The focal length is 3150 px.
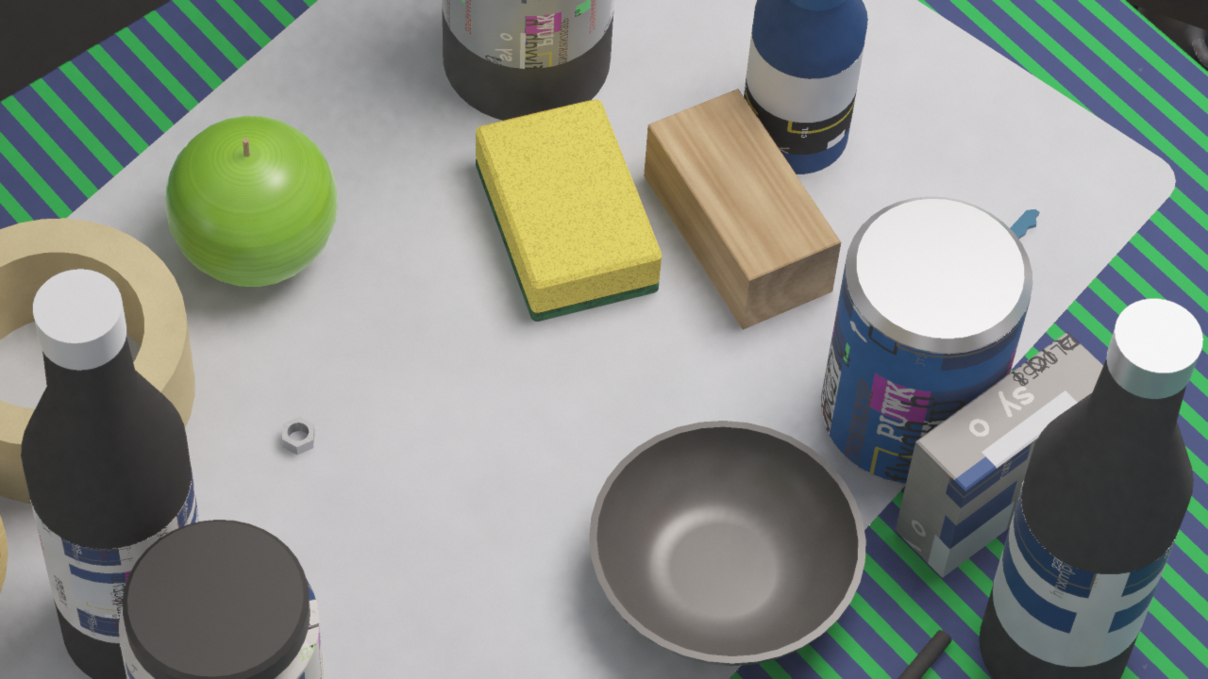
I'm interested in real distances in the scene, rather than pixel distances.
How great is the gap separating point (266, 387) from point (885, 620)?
277 millimetres

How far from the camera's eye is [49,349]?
3.508ft

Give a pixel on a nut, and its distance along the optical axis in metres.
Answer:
(294, 427), 1.310 metres

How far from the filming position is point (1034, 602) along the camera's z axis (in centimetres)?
119.5

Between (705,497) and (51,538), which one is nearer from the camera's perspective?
(51,538)

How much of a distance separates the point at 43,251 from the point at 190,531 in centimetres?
20.7

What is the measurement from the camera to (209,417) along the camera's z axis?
1315mm

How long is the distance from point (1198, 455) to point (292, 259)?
38.8cm

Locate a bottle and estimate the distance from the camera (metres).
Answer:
(1098, 511), 1.133 metres

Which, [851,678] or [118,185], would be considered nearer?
[851,678]

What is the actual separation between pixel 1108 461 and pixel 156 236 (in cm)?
45.4

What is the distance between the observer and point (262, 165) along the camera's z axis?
1.304 metres

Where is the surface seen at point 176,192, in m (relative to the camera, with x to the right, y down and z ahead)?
(-0.178, -0.061, 1.313)

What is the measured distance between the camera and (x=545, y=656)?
1.261m

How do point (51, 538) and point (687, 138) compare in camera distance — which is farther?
point (687, 138)

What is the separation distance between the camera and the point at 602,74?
140.8 centimetres

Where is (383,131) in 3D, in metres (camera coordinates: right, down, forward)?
(-0.098, -0.092, 1.398)

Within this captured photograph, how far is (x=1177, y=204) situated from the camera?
1.393 meters

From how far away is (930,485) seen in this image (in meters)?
1.248
